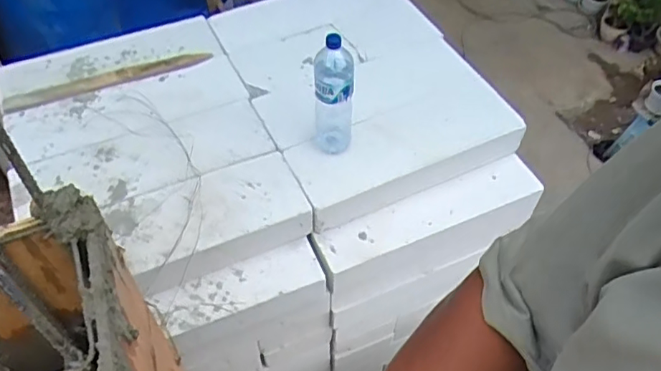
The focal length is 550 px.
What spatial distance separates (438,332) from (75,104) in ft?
4.088

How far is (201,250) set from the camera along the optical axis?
1.146 meters

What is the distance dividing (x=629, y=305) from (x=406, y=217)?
1.087 metres

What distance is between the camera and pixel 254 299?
3.848ft

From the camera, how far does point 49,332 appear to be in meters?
0.416

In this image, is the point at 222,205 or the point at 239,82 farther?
the point at 239,82

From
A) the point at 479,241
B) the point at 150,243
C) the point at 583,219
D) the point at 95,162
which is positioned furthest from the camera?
the point at 479,241

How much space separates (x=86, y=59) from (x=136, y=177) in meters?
0.451

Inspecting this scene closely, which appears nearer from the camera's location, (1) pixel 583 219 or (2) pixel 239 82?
(1) pixel 583 219

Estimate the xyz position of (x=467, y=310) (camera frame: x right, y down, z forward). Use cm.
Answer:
(10.1, 9.2, 40.4)

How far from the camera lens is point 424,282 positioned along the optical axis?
4.825ft

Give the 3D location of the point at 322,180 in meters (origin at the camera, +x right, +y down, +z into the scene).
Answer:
(-0.018, -0.012, 1.226)

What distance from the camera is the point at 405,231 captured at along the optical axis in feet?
4.227

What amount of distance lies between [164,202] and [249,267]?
23.6cm

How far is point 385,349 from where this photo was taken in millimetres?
1739

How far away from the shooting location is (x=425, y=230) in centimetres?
129.7

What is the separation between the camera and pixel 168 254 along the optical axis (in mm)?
1139

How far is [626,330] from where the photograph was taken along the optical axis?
0.228 m

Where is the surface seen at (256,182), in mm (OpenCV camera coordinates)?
(-167, -6, 1243)

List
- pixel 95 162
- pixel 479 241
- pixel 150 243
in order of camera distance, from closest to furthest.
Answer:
pixel 150 243 → pixel 95 162 → pixel 479 241

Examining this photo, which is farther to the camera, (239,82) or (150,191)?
(239,82)

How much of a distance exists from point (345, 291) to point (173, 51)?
79.9cm

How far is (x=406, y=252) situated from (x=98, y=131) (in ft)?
2.622
